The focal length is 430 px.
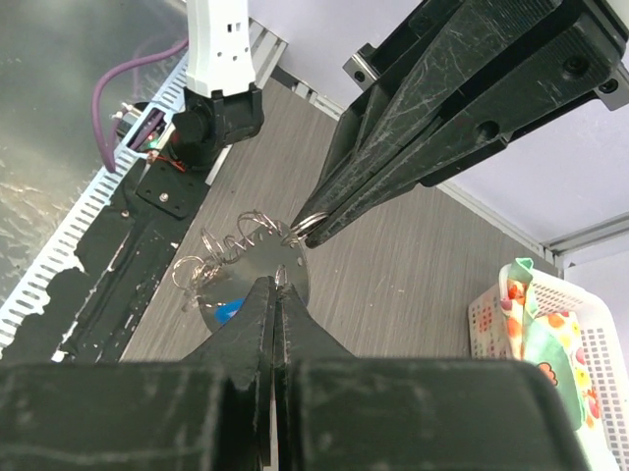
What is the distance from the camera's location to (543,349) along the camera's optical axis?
579 mm

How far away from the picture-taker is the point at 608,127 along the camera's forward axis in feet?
2.396

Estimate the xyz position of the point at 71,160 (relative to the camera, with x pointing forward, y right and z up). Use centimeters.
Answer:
(49.1, -29.3, 9.1)

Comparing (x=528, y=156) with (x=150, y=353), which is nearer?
(x=150, y=353)

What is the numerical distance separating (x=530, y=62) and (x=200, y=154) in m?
0.448

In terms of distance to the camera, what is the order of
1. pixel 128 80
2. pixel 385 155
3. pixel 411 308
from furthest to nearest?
1. pixel 411 308
2. pixel 128 80
3. pixel 385 155

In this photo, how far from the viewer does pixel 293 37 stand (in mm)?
749

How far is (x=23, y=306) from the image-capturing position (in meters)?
0.412

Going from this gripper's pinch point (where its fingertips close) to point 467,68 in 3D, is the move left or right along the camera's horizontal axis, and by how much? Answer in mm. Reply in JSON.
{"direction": "right", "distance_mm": 67}

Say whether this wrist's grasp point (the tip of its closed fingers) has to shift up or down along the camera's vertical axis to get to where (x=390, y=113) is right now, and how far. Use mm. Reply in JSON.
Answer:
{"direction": "up", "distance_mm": 66}

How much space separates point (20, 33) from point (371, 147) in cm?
57.5

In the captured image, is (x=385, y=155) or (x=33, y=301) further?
(x=33, y=301)

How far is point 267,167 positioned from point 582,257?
28.10 inches

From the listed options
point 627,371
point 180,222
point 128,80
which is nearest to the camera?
point 180,222

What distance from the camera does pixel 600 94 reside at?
15.9 centimetres

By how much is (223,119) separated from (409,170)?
33.6cm

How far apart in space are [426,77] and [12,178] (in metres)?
0.478

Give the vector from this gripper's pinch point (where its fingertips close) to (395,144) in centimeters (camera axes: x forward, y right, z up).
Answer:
(1.7, 4.5, 5.5)

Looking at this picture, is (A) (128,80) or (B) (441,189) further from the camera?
(B) (441,189)

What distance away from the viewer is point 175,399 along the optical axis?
3.2 cm

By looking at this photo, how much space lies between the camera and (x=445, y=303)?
0.716 metres

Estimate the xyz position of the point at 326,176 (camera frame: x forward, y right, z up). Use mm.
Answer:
(197, 5, 27)

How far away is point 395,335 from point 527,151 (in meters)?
0.442

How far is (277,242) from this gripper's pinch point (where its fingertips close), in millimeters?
34

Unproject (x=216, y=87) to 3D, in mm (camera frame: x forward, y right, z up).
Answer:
(439, -102, 155)

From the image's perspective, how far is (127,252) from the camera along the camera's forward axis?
0.485 m

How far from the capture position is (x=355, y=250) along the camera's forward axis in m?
0.661
